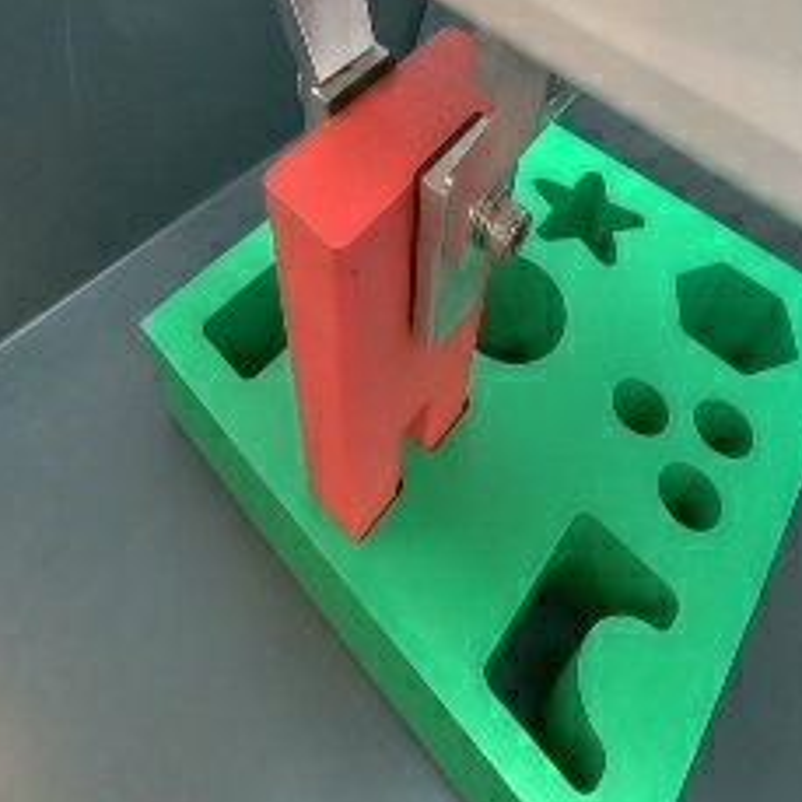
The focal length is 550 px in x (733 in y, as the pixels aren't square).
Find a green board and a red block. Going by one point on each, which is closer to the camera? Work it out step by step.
Green board: at (558, 597), depth ≈ 22.8 cm
Red block: at (341, 204), depth ≈ 11.0 cm
Comparison: 11.0 < 22.8
Closer: red block
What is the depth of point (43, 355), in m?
0.293
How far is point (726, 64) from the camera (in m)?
0.063
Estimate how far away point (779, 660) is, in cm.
21.9
